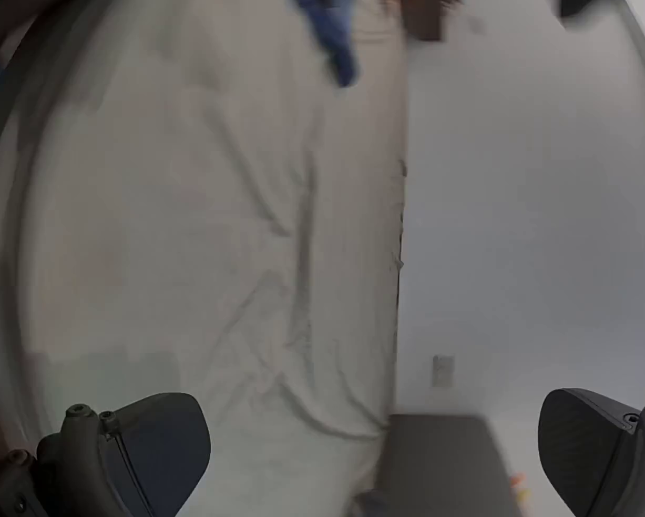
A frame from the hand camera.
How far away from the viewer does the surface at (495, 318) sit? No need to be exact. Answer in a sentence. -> The distance from the camera to the surface at (495, 318) is 130 cm.
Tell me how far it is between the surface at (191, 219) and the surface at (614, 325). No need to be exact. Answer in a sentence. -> The segment joining the surface at (191, 219) and the surface at (614, 325) has a length of 186 cm.
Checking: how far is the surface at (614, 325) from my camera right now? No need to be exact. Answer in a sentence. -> From the viewpoint of this photo, the surface at (614, 325) is 103 cm away.
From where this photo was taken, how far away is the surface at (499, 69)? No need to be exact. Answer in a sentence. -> Measured from the camera, the surface at (499, 69) is 141 cm away.
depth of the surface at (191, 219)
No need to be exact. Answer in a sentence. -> In this image, the depth of the surface at (191, 219) is roughly 19 cm.
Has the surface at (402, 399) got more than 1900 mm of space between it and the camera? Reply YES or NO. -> NO.
